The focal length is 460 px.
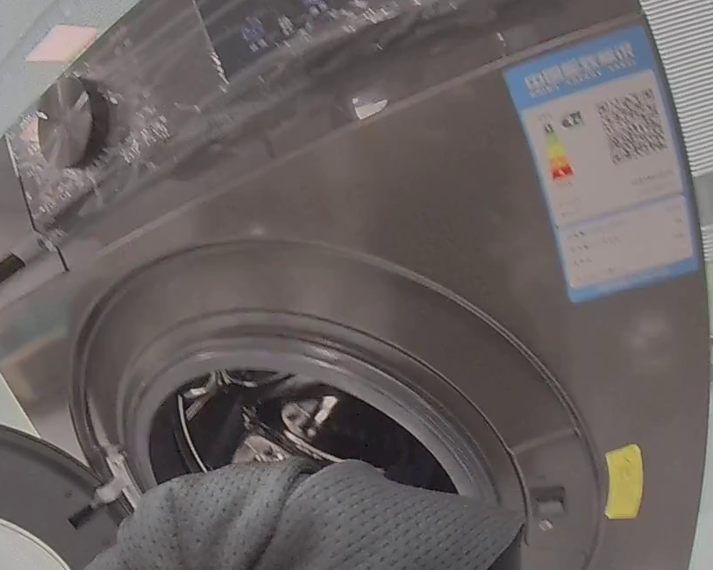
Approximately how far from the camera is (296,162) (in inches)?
9.03

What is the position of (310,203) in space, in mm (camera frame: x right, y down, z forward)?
(-23, -42, 238)

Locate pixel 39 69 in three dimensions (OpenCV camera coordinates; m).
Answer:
(-0.863, -0.659, 1.039)

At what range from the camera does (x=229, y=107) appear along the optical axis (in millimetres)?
218

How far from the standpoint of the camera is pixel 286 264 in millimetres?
259

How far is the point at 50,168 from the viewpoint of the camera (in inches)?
10.21

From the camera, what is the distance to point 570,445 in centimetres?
25.7

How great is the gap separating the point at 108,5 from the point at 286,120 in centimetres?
111.2

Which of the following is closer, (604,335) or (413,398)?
(604,335)

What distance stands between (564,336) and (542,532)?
5.89 inches

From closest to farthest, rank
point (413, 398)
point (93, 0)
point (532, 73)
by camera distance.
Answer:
point (532, 73)
point (413, 398)
point (93, 0)

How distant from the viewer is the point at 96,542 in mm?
350

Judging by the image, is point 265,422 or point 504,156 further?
point 265,422

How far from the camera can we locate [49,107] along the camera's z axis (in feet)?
0.770

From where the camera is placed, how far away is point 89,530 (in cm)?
34.6

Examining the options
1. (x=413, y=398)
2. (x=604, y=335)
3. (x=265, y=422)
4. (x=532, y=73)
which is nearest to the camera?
(x=532, y=73)

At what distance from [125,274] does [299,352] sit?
131 mm

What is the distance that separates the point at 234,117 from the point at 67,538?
1.330 ft

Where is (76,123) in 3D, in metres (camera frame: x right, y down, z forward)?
(-0.161, -0.102, 0.231)

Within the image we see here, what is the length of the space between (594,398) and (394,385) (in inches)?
4.44

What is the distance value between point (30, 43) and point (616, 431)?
5.007 feet

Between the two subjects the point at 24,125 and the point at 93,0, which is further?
the point at 93,0

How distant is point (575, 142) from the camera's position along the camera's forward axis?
0.652 feet
